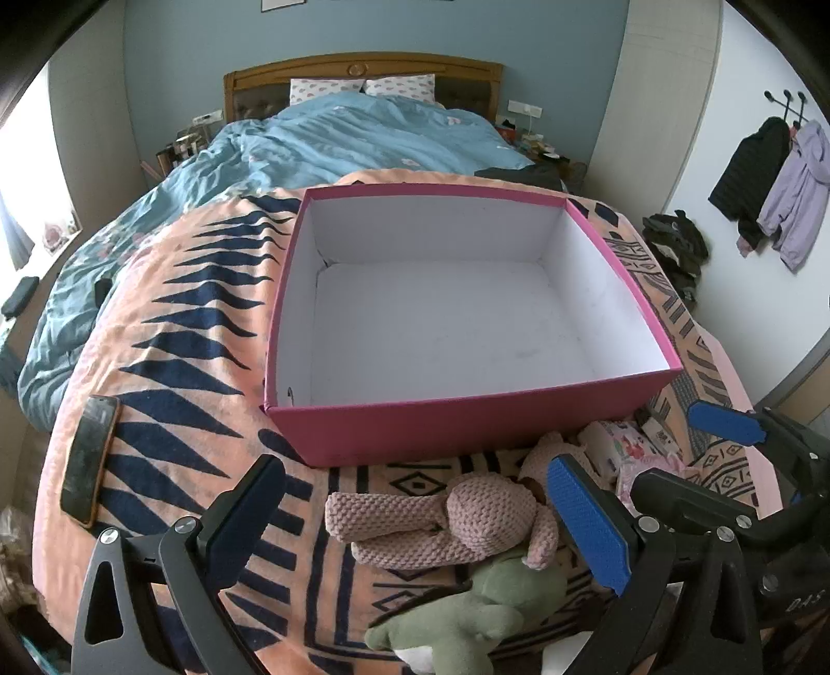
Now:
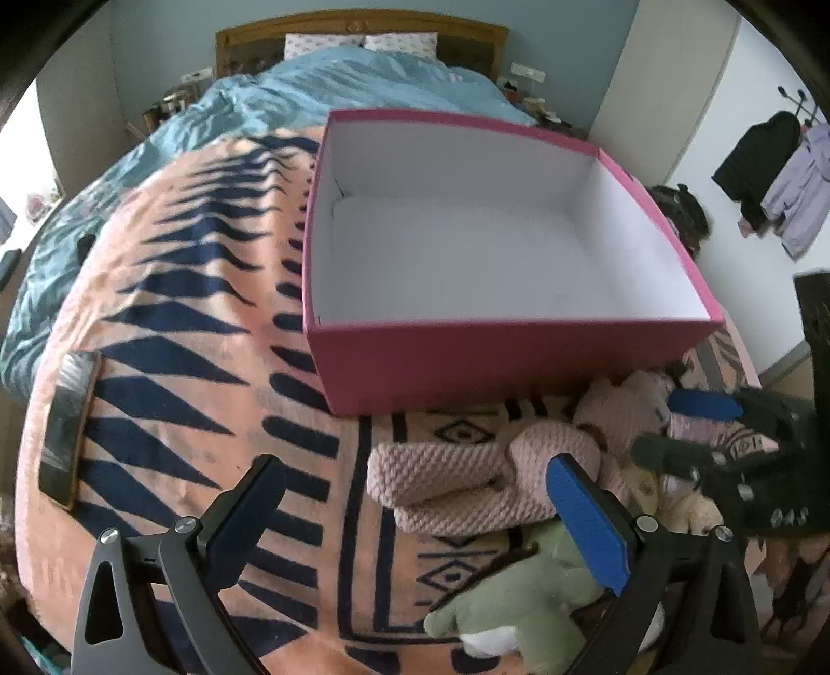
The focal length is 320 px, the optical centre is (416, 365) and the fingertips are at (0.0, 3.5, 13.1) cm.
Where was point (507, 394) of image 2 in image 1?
[462, 450]
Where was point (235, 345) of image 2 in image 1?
[231, 404]
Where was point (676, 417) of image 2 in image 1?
[625, 467]
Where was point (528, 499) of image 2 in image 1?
[458, 543]
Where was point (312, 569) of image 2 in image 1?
[286, 589]
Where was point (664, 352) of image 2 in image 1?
[623, 403]
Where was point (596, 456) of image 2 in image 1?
[528, 508]
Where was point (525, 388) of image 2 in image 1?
[479, 444]
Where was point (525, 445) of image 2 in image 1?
[454, 498]
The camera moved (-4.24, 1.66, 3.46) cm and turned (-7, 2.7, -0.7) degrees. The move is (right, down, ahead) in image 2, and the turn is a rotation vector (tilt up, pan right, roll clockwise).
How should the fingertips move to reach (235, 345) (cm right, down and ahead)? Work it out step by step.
In image 1: (231, 404)
Lens distortion: too large to triangulate
Estimated depth ≈ 20.9 cm
Right of the camera ≈ -13.4 cm
Down from the camera ≈ -1.5 cm
From the fingertips = (right, down, depth) − fingertips = (-13.4, -1.5, 20.9) − (0.0, 3.5, 13.1) = (-13.4, -5.0, 7.8) cm
Is that point where the fingertips would close? no
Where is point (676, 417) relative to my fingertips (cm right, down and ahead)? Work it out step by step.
In image 1: (625, 467)
Lens distortion: too large to triangulate
Estimated depth ≈ 17.1 cm
Right of the camera ≈ 18.6 cm
Down from the camera ≈ 3.7 cm
From the fingertips = (right, down, depth) − fingertips = (18.6, 3.7, 17.1) − (0.0, 3.5, 13.1) = (18.6, 0.2, 4.0) cm
Is that point where the fingertips would close? no
